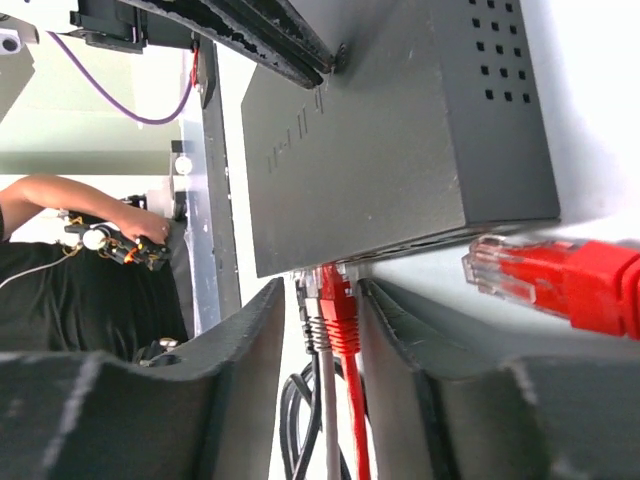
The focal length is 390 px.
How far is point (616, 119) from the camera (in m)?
0.069
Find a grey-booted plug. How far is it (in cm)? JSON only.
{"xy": [318, 318], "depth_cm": 15.8}
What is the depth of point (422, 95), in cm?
7.9
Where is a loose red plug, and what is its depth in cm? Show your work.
Position in the image: (550, 275)
Edge pixels: (548, 312), (562, 240)
Size in pixels = sqrt((562 - 548)**2 + (312 - 240)**2) = 73 px
Real size ~ 1.5 cm
Depth = focal length * real size / size in pixels = 390 * 1.5 / 73 = 8.0 cm
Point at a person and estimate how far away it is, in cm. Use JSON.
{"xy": [60, 194], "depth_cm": 95.1}
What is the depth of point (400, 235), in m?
0.088
